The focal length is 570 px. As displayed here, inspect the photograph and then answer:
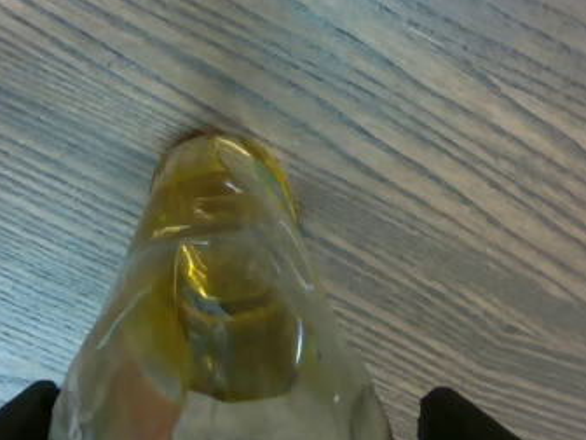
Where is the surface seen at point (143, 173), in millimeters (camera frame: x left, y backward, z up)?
(49, -183, 15)

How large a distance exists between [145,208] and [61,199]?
0.094ft

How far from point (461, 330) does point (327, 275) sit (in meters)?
0.057

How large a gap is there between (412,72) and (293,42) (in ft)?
0.129

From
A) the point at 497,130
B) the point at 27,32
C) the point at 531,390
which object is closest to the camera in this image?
the point at 27,32

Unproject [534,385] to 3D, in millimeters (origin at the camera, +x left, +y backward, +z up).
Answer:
(-94, -227, -64)

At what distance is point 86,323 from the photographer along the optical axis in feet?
0.644

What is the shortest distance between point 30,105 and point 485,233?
15.9 cm

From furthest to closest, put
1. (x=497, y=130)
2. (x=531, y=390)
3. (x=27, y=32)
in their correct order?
(x=531, y=390) > (x=497, y=130) > (x=27, y=32)

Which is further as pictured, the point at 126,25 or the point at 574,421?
the point at 574,421

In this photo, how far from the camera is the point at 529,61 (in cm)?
18.7

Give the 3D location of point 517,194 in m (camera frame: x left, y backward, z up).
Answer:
(-0.077, -0.201, 0.009)

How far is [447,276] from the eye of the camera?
0.680ft

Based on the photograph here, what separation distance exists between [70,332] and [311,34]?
0.131m

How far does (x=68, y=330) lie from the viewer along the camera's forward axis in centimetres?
19.6

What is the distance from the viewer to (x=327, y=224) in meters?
0.196

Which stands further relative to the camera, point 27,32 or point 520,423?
point 520,423

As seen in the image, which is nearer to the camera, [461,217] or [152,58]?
[152,58]

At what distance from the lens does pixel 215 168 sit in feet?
0.576

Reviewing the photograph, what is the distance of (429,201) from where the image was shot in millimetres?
198

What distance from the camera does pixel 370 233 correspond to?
0.199 m

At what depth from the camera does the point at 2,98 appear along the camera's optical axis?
0.170 m

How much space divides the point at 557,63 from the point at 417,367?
117 mm
